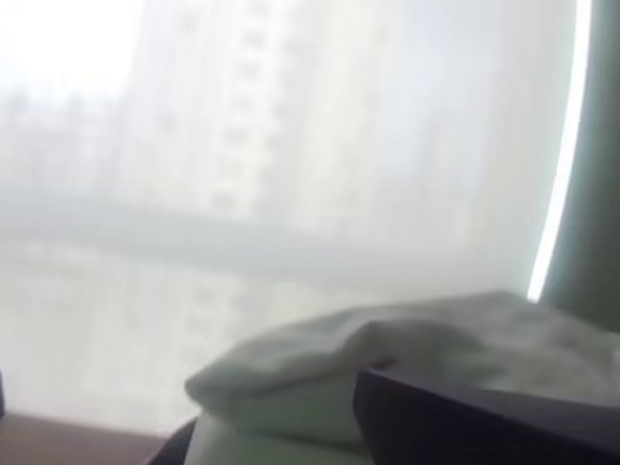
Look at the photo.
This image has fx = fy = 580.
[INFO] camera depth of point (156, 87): 63.2 cm
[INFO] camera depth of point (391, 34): 69.2 cm
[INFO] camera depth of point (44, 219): 62.7 cm
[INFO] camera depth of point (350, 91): 69.2 cm
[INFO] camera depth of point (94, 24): 59.9 cm
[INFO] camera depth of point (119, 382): 68.8 cm
